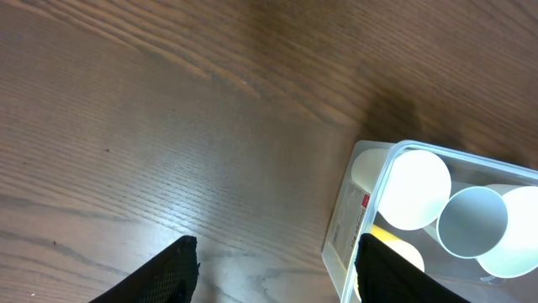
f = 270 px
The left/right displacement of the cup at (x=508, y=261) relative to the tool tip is 0.301 metres right.
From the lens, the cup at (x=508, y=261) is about 0.342 metres away.
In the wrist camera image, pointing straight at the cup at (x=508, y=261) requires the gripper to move down.
